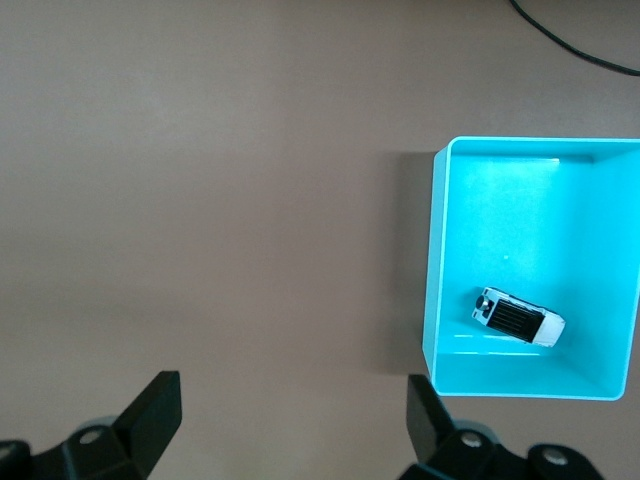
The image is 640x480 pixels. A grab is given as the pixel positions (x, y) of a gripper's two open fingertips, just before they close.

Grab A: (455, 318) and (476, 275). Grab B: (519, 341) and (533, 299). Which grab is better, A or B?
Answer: B

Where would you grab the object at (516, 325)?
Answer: [[507, 338], [527, 294]]

